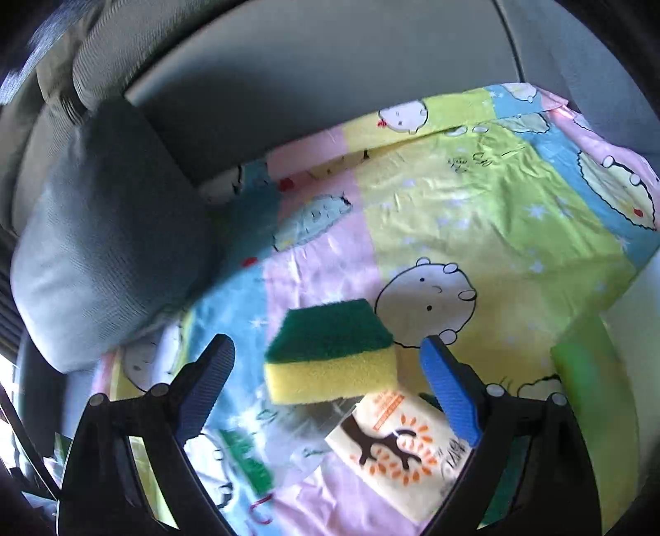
What is the depth separation between pixel (470, 136) and pixel (216, 177), the farther of the two, in metres? Digits only. 0.105
What is the depth separation between pixel (183, 379) and pixel (271, 115), the farther of the two, in metres? Digits only. 0.239
What is the depth separation between pixel (387, 411) and pixel (133, 217), the farther of the two, in metres? Digits only. 0.111
Kindly provide the distance between pixel (133, 217) and pixel (470, 136). In metres, please. Digits only. 0.429
the depth at pixel (163, 248), in metres? Digits only. 0.251
Pixel (216, 177) to pixel (271, 115), how far, in metres? Digits only. 0.137
